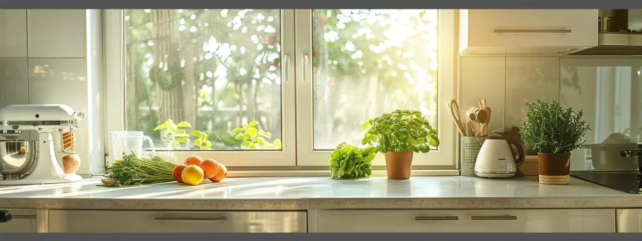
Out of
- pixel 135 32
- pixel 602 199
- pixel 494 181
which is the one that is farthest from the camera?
pixel 135 32

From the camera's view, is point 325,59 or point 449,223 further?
point 325,59

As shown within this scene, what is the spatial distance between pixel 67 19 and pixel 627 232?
7.54 feet

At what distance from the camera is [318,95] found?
245 centimetres

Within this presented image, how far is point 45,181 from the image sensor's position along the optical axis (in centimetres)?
211

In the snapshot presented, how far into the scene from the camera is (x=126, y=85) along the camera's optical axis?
2.48m

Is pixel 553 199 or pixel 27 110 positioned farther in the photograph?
pixel 27 110

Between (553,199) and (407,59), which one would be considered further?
(407,59)

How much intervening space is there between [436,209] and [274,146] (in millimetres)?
967

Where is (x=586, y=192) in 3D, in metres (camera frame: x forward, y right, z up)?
(1.79, 0.88, -0.24)

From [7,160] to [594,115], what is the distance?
8.11 ft

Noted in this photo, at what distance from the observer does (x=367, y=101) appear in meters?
2.46

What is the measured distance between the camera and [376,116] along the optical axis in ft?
8.07

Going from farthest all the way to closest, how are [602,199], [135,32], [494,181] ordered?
[135,32]
[494,181]
[602,199]

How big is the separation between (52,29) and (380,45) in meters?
1.44

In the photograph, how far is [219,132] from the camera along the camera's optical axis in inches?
97.8

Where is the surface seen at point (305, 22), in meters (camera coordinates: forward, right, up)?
(2.42, -0.07, 0.44)

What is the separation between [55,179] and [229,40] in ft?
3.08

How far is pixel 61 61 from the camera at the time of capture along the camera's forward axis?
91.4 inches

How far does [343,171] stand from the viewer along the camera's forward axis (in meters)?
2.21

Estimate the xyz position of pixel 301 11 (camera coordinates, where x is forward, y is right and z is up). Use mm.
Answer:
(2418, -86, 490)

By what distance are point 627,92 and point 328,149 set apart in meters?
1.35

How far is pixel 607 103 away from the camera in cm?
237
